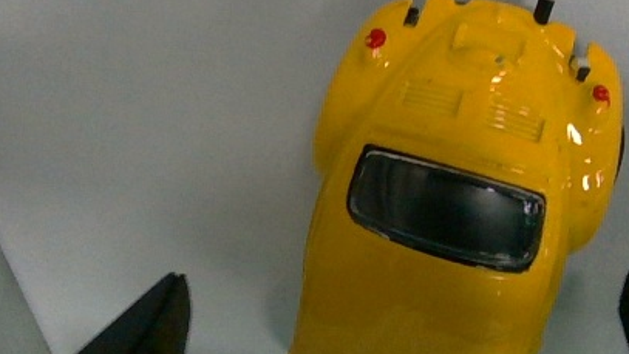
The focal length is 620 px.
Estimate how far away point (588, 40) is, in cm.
10.0
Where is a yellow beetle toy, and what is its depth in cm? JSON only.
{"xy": [448, 249], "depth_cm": 8.4}
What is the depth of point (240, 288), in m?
0.157
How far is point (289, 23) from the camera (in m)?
0.115
